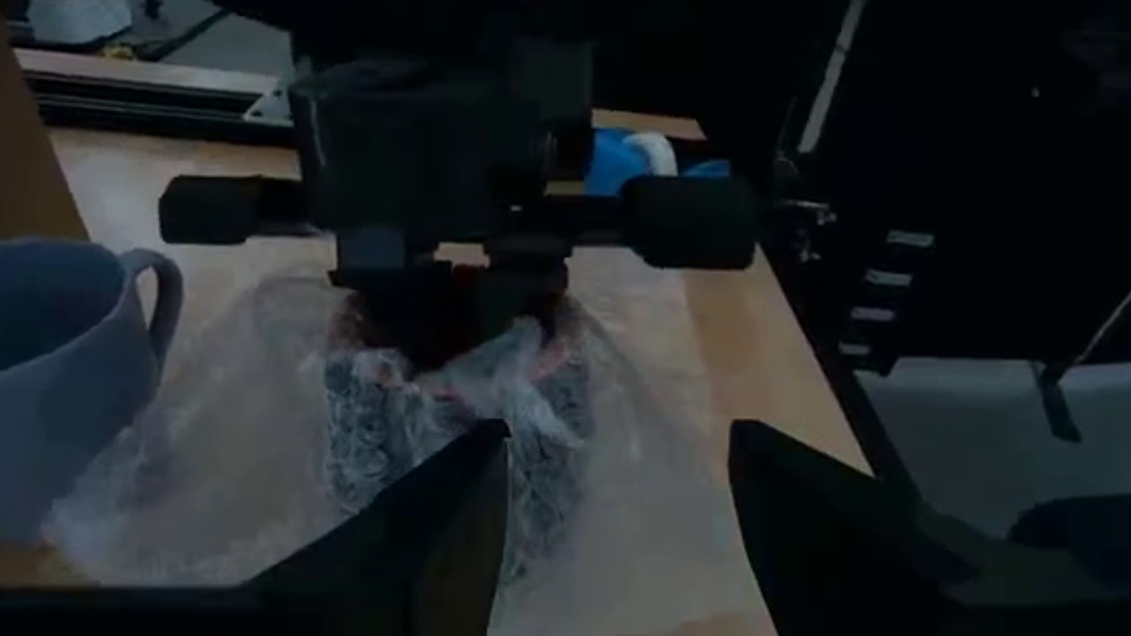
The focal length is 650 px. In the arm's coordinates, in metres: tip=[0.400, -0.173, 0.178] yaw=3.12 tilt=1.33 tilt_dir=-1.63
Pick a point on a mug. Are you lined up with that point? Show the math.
Mug: pixel (9, 431)
Going straight down, the gripper lands: below the image
Error right in the image ≈ -0.182 m
Error up in the image ≈ 0.082 m
Image right, in the arm's axes = (cos(yaw), sin(yaw)) = (cos(3.12), sin(3.12)) = (-1.000, 0.022)
Image up, in the arm's axes = (-sin(yaw), cos(yaw)) = (-0.022, -1.000)
Move = error right × image right + error up × image up = -0.182 × (-1.000, 0.022) + 0.082 × (-0.022, -1.000) = (0.180, -0.086) m
Goal = tip + move = (0.400, -0.173) + (0.180, -0.086) = (0.580, -0.259) m
Distance to move = √(0.180² + (-0.086)²) = 0.199 m
Lined up (within 0.02 m)? 0.199 ≥ 0.02, so no
